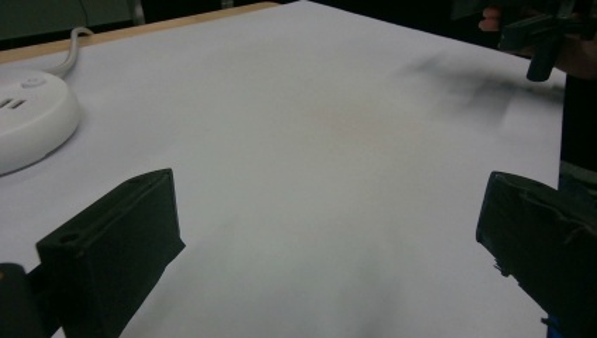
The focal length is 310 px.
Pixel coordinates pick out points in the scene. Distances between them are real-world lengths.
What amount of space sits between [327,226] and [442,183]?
10.6 cm

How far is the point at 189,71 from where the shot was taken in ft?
1.143

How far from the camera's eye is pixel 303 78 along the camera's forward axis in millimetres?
362

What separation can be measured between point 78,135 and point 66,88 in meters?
0.038

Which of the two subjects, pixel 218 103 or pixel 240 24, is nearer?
pixel 218 103

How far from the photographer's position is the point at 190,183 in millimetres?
212

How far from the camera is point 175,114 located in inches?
10.90

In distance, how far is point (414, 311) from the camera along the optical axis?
0.158 metres

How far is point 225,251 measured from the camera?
17.4 cm

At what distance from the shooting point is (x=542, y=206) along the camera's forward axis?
0.067 m

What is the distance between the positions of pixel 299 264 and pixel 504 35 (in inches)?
11.00

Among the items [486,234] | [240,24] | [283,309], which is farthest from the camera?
[240,24]

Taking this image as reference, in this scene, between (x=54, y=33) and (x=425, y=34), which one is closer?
(x=425, y=34)

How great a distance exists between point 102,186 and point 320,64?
0.965 feet

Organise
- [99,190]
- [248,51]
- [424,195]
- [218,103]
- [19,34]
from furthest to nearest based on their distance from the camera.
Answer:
[19,34] > [248,51] > [218,103] > [424,195] > [99,190]

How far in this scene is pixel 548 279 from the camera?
65 millimetres

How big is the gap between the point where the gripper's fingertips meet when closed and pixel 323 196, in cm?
10.2

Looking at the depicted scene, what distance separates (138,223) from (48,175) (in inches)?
7.46

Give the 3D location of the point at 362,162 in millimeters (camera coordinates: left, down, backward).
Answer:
(-52, -5, -249)

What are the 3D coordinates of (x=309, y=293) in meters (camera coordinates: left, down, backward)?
(-0.005, 0.065, -0.160)

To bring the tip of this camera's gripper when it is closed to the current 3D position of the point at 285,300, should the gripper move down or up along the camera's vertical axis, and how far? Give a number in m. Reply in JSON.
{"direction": "down", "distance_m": 0.060}

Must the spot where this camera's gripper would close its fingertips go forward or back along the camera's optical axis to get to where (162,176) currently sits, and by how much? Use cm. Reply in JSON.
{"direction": "back", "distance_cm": 3.2}

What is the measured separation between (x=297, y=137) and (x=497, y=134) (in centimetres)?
20.1

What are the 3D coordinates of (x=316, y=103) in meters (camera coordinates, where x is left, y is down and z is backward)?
(-0.018, -0.068, -0.317)

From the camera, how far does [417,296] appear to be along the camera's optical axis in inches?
6.46

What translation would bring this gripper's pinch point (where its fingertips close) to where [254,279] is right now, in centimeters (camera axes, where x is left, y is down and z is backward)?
(3.3, 5.1, -4.9)

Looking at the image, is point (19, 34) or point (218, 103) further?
point (19, 34)
